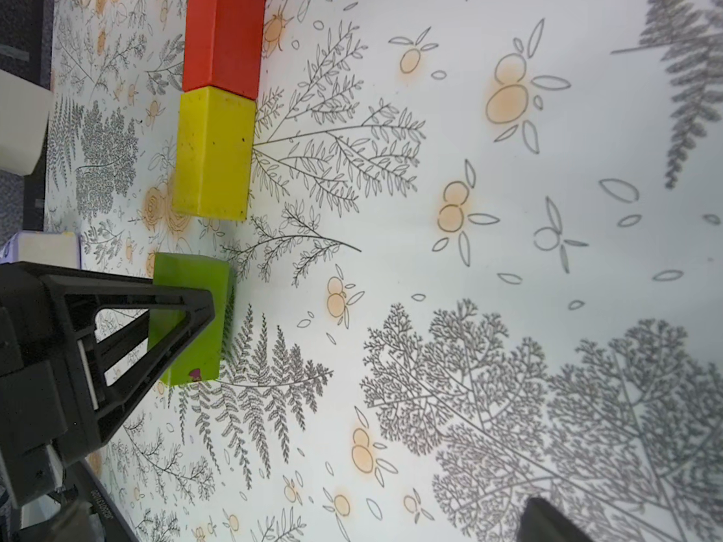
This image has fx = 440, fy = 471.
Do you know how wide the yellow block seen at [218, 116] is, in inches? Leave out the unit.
1.5

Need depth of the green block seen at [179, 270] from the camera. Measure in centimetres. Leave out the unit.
21.8

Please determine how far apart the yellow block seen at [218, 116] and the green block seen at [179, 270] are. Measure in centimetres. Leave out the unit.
7.5

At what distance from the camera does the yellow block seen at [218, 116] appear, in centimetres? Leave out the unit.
21.9

